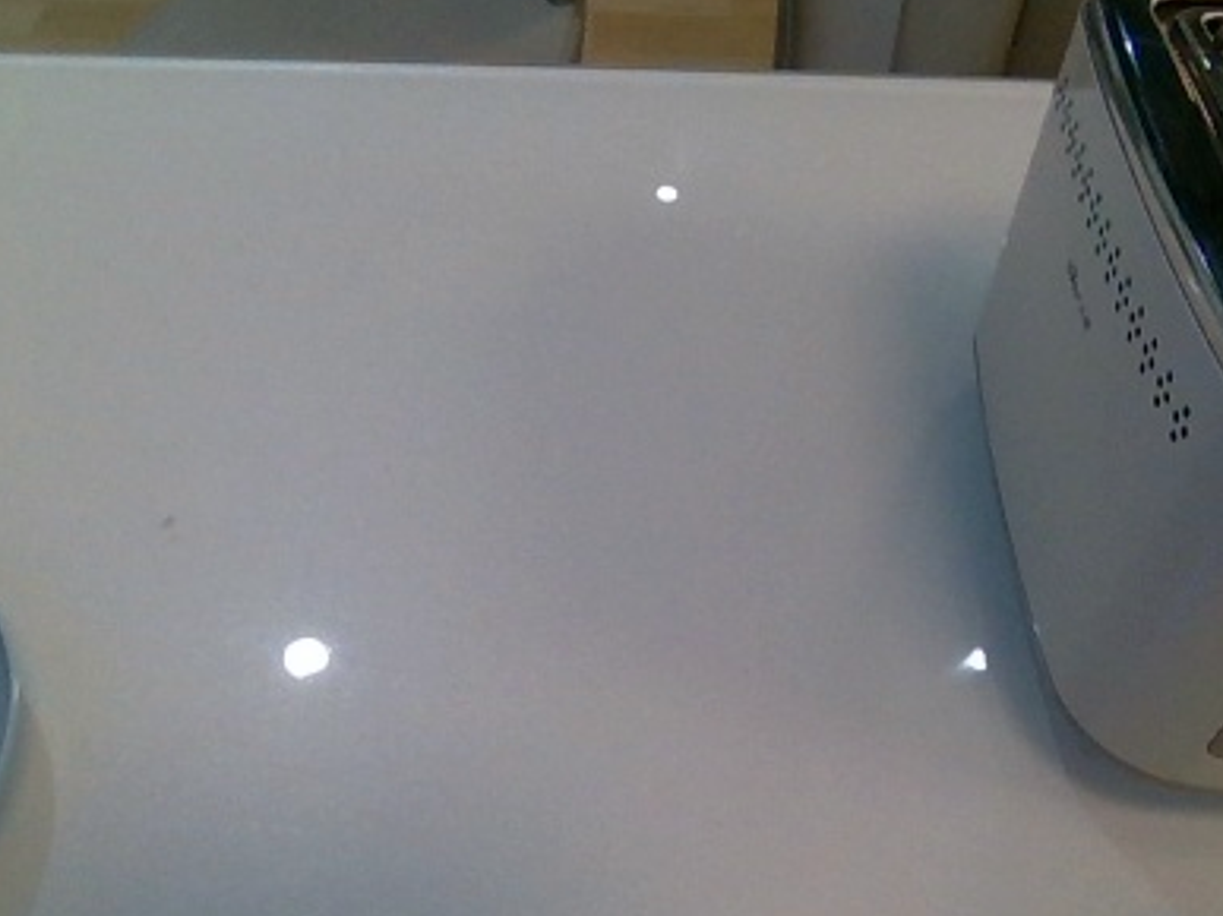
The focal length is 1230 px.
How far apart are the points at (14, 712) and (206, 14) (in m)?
1.271
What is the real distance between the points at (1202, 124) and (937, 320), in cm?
18.9
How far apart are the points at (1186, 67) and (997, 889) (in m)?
0.278
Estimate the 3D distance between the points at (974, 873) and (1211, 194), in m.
0.234
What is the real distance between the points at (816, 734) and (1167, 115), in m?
0.243
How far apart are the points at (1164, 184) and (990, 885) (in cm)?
23.6
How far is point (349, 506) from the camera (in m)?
0.528
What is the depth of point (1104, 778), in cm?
42.8
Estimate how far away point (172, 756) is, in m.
0.460
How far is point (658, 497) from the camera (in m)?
0.527
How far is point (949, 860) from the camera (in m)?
0.433
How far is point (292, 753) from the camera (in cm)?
45.7
